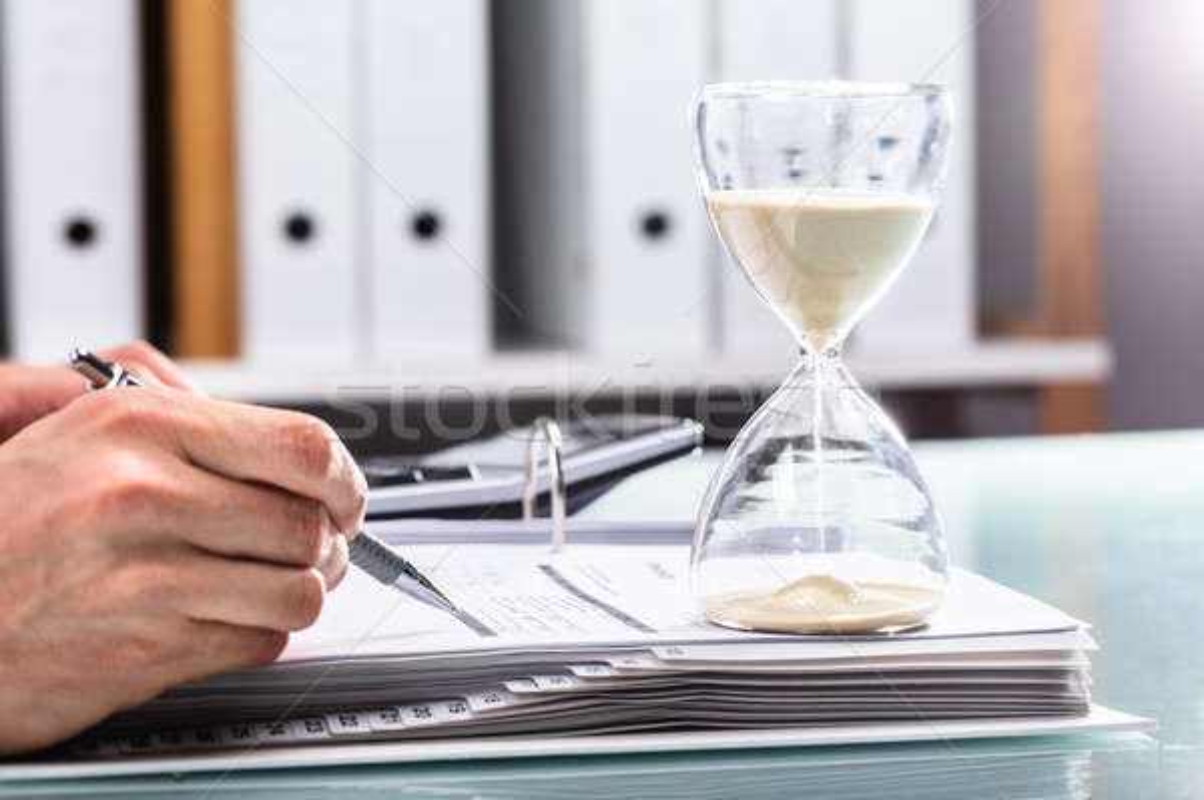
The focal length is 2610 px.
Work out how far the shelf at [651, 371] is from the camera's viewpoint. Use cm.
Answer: 162.9 centimeters
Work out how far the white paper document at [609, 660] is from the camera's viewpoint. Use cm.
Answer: 67.7 centimeters
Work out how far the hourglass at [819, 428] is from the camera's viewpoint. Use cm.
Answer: 74.8 centimeters
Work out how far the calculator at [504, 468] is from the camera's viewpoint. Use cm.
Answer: 99.7 centimeters
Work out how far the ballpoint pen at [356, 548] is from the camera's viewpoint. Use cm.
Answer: 71.5 centimeters
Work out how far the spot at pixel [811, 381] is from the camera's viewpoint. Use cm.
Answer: 75.6 centimeters
